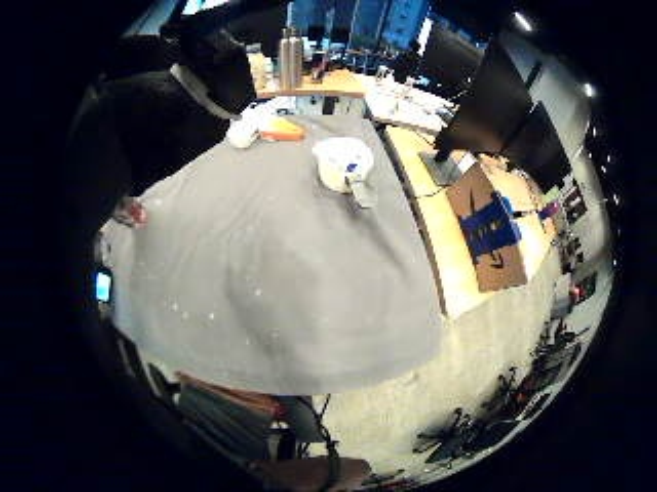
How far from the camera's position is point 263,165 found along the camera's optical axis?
0.390 meters

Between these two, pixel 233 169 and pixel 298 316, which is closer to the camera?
pixel 298 316

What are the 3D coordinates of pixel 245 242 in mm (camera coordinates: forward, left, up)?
(296, 175, -38)

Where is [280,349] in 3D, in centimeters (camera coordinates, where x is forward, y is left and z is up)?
(22.8, 9.2, -22.6)

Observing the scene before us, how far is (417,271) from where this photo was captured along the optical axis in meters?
0.314

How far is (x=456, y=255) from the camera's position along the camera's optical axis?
37.8 cm

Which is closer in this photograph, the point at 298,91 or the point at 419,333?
the point at 419,333

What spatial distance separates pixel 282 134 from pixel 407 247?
46.8cm

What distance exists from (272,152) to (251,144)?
8.8 cm

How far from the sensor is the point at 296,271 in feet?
0.952

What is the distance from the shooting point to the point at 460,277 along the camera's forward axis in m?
0.351

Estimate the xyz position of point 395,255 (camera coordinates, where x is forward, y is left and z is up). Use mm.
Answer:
(324, -137, -67)

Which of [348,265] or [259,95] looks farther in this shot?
[259,95]

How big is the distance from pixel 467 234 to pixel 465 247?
0.039 m

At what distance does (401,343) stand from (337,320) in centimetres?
14.3

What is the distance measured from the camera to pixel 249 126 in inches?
15.87

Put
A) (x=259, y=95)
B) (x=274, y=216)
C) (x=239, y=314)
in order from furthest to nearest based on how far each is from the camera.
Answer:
(x=259, y=95) → (x=274, y=216) → (x=239, y=314)

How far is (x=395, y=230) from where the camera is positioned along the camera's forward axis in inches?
13.64

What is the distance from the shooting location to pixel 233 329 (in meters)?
0.228

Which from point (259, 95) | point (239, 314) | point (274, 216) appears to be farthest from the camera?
point (259, 95)

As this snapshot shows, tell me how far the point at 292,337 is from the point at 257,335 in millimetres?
65

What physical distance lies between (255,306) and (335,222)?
23.3 centimetres

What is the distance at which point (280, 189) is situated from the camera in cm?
36.2
